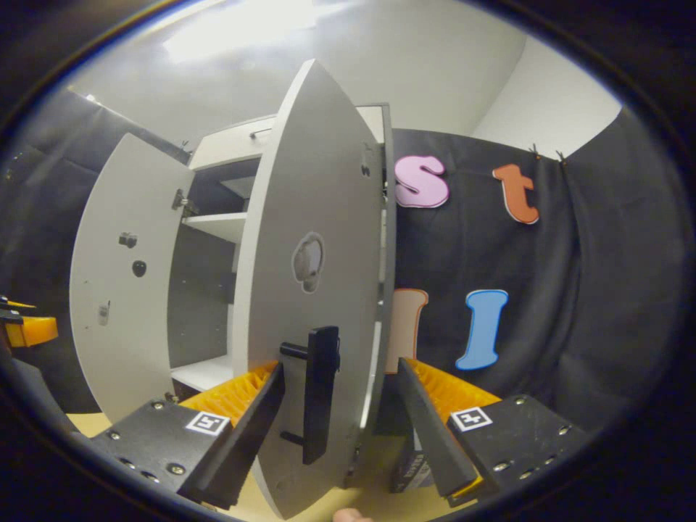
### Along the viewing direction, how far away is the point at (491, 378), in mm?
594

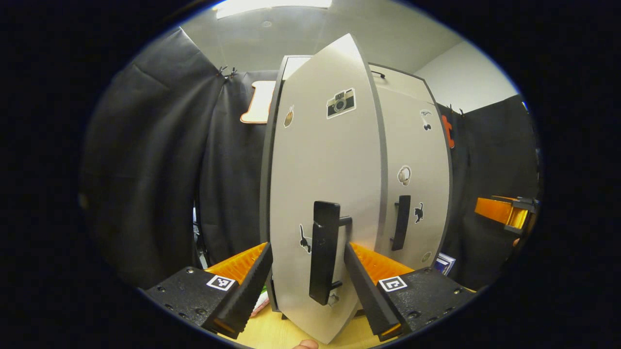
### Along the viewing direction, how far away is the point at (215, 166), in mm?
577

